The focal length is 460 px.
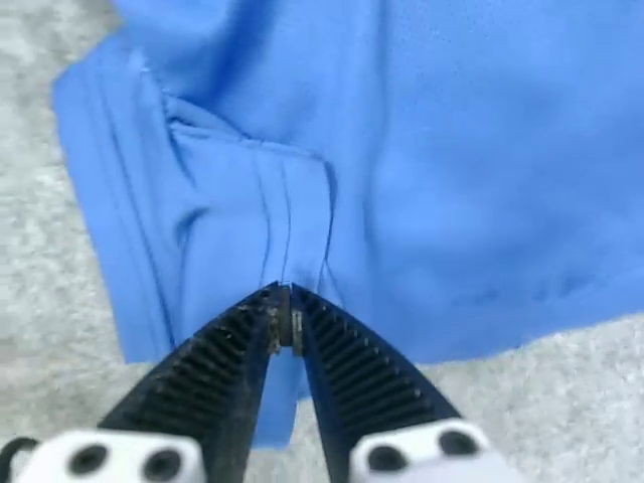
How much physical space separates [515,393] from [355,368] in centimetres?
14.7

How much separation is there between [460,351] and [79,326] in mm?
145

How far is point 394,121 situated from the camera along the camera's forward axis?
5.35 inches

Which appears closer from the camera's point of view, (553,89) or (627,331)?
(553,89)

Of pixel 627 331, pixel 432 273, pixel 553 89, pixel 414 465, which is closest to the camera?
pixel 414 465

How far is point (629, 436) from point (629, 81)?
0.642 feet

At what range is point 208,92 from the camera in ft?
0.426

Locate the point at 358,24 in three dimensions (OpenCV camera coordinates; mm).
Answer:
(12, -57, 123)

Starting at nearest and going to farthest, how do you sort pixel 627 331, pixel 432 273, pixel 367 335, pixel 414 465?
pixel 414 465
pixel 367 335
pixel 432 273
pixel 627 331

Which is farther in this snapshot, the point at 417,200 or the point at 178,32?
the point at 417,200

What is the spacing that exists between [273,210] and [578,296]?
109mm

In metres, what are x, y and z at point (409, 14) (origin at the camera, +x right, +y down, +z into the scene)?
(0.025, -0.060, 0.124)

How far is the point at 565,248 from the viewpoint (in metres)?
0.153

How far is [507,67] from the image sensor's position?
0.426 feet

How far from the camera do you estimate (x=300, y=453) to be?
0.698 feet

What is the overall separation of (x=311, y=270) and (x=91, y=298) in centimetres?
8.7

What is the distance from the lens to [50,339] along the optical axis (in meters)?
0.179

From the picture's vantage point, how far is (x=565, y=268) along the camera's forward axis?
0.156 m

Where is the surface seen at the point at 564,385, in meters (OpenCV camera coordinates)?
(0.114, 0.069, 0.212)

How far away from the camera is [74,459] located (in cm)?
7.2

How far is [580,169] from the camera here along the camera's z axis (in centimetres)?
14.2

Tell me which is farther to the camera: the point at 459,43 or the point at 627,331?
the point at 627,331

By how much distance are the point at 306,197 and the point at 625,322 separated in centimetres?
15.5
